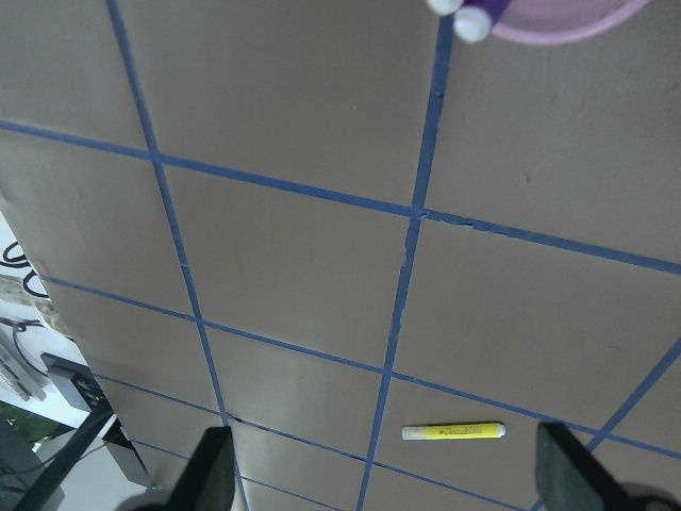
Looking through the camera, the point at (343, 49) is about 32.9 centimetres away.
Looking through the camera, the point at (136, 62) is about 38.3 centimetres away.
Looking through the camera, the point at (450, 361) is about 52.1 centimetres away.
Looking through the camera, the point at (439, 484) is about 72.4 centimetres away.
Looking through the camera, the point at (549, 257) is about 39.4 centimetres away.
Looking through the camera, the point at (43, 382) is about 111.0 centimetres away.
